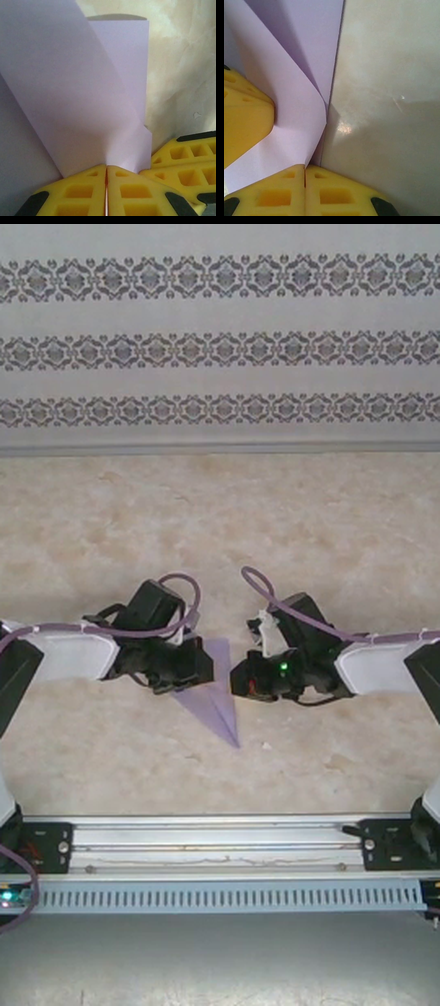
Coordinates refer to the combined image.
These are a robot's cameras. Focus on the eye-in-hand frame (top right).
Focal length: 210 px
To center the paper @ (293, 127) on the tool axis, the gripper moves 0.005 m left and 0.018 m up.
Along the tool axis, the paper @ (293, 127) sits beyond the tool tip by 0.012 m.
